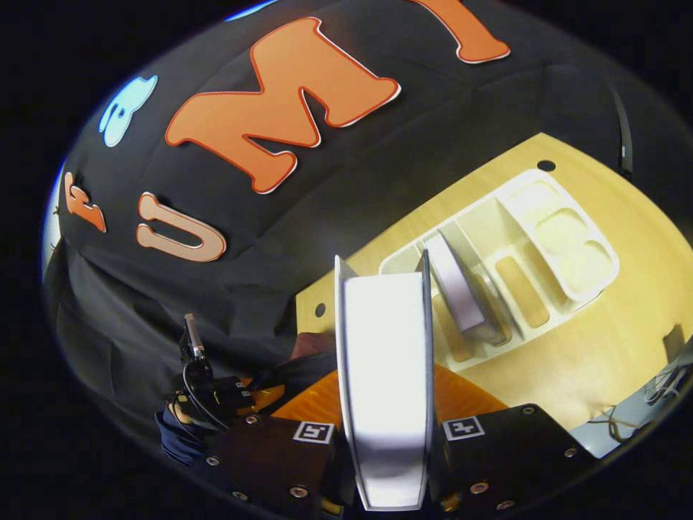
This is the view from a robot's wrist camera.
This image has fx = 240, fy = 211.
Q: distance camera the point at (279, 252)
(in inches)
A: 25.5 inches
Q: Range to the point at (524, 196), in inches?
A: 10.2 inches
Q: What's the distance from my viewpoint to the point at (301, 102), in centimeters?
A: 28.2 centimeters
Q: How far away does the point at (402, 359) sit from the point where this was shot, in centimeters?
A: 8.8 centimeters
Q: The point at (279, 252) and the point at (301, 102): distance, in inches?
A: 18.2 inches
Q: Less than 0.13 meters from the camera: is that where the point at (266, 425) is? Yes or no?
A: Yes
